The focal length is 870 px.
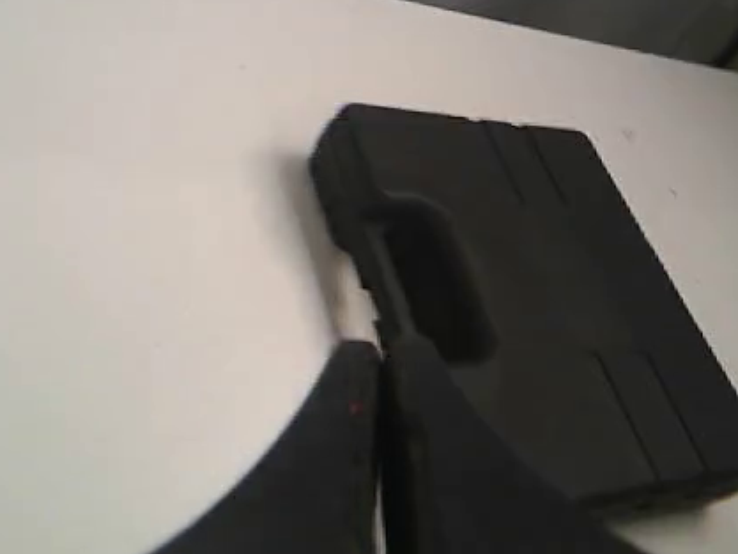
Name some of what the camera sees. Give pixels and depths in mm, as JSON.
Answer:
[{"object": "case", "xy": [554, 300], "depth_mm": 513}]

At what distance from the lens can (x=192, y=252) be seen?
49.1 cm

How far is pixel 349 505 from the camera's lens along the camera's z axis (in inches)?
3.02

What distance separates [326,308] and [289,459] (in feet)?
1.401

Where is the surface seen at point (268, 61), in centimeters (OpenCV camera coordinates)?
(-7.4, -15.9, 63.1)

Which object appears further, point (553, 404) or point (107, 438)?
point (553, 404)

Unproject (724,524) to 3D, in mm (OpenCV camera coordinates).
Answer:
(219, 151, 553)

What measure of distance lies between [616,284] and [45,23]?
1.303 feet

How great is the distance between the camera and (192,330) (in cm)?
46.1

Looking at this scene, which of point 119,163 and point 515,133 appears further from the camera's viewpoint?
point 515,133

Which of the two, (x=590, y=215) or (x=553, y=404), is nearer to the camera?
(x=553, y=404)

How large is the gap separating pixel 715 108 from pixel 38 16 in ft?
2.210

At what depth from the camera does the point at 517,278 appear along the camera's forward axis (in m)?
0.510

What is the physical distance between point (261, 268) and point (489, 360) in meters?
0.143

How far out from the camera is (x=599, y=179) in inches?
24.01

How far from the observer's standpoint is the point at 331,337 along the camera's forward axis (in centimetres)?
50.1

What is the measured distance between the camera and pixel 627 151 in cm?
76.9

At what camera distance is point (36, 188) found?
0.469m
